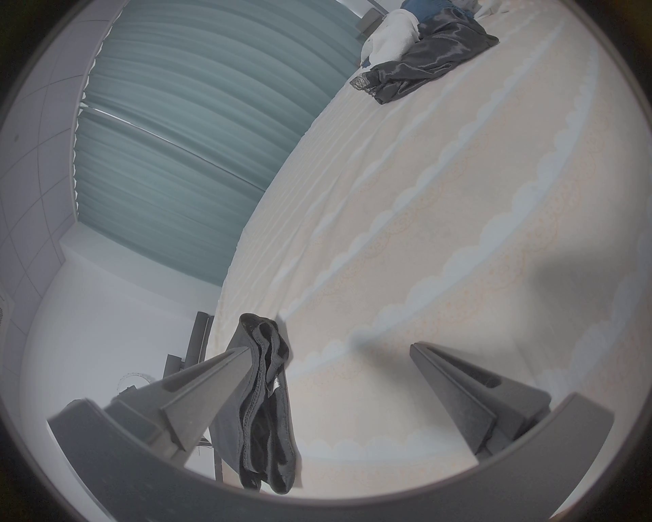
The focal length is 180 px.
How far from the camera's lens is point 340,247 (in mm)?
184

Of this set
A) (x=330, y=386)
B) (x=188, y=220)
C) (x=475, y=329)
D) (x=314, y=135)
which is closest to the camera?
(x=475, y=329)

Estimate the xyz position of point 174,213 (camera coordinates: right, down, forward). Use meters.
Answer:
(-1.599, -0.502, 1.477)

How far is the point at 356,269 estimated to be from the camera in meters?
0.152

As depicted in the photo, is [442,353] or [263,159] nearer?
[442,353]

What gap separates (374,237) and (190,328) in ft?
9.283

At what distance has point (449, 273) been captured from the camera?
88 millimetres

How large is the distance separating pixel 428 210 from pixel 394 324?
0.083m

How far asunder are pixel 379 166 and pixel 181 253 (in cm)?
247.1

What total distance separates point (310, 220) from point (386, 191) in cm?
14.4

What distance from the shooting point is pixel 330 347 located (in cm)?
13.9

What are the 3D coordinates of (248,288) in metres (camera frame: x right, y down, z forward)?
(-0.209, 0.073, 0.451)

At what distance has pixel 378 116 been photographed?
0.238 m

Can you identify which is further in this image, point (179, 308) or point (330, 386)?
point (179, 308)

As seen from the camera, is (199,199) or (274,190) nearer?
(274,190)

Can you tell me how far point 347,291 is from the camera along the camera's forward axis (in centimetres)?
15.1

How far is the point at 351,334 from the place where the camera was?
0.418 ft

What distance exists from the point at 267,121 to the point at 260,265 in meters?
1.358

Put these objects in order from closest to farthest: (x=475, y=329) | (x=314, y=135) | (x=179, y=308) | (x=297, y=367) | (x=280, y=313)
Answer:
(x=475, y=329) < (x=297, y=367) < (x=280, y=313) < (x=314, y=135) < (x=179, y=308)

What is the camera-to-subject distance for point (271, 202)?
71.7cm

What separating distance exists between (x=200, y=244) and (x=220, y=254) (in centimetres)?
26.5

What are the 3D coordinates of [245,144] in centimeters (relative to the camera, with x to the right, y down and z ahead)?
(-67.2, -97.2, 122.9)

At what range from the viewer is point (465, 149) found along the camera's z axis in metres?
0.099
